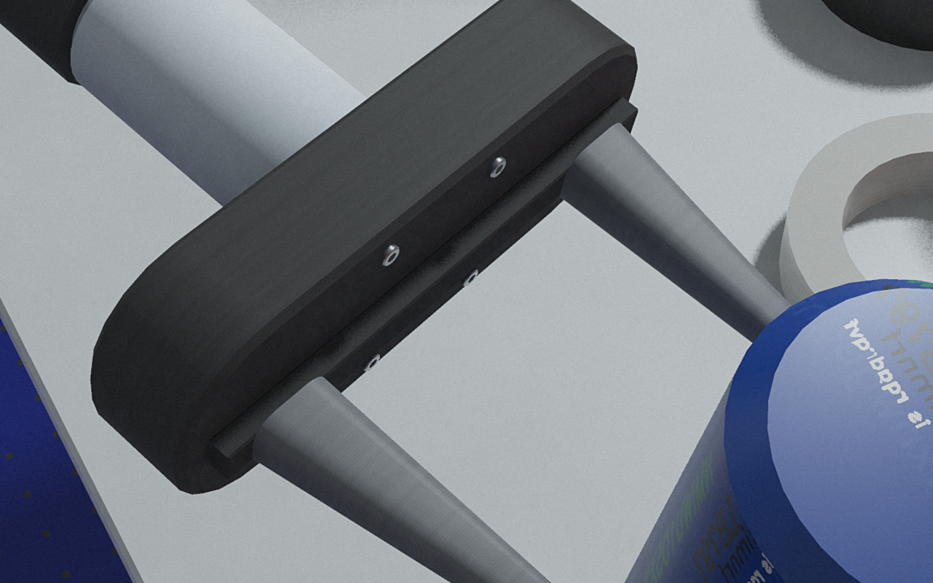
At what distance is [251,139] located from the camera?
37.1 centimetres

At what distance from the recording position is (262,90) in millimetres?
373

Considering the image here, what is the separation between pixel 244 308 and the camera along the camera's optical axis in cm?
33.1

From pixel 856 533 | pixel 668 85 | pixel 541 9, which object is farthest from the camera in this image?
pixel 668 85

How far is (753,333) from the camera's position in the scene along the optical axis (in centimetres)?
37.9

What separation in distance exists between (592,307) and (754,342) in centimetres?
30.1

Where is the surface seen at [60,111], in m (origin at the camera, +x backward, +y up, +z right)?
(-0.669, 0.071, -0.160)

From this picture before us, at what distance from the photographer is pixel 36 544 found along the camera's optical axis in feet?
4.748

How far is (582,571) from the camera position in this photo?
0.543 metres

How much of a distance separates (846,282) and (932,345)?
0.282 meters

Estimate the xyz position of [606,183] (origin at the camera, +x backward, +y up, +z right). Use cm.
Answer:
(-38.8, 2.5, 3.2)

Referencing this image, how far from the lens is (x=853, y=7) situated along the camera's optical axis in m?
0.678

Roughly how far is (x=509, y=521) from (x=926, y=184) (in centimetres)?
20.7

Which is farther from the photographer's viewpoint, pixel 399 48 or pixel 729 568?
pixel 399 48

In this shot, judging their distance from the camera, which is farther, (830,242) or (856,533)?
(830,242)

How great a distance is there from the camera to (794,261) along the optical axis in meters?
0.587

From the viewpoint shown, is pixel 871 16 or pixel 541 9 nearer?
pixel 541 9

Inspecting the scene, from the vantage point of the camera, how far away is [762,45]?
68.1cm

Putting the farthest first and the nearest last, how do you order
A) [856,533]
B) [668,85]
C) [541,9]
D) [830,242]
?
1. [668,85]
2. [830,242]
3. [541,9]
4. [856,533]

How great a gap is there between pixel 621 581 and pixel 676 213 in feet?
0.625

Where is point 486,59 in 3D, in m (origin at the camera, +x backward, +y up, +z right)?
(-0.375, 0.051, 0.004)

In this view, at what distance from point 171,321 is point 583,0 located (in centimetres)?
40.3

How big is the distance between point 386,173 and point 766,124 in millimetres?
332
